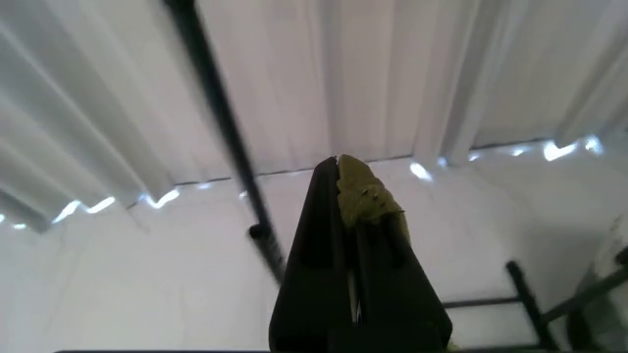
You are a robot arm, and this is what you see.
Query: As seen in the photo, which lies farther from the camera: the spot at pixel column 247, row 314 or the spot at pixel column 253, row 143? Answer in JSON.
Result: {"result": "spot at pixel column 253, row 143"}
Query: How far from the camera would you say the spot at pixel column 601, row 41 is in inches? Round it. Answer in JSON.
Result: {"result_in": 41}
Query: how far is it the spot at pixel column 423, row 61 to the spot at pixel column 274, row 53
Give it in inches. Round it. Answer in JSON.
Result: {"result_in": 20}
